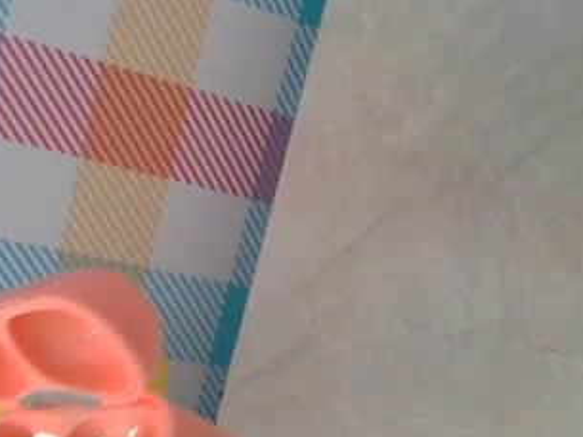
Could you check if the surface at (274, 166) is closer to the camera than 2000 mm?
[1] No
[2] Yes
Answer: [2] Yes
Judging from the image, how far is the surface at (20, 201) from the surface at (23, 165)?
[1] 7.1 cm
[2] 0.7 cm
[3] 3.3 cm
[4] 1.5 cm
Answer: [3] 3.3 cm
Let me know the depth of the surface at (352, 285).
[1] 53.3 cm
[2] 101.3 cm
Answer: [1] 53.3 cm
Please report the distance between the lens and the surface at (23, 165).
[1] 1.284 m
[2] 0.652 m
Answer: [2] 0.652 m
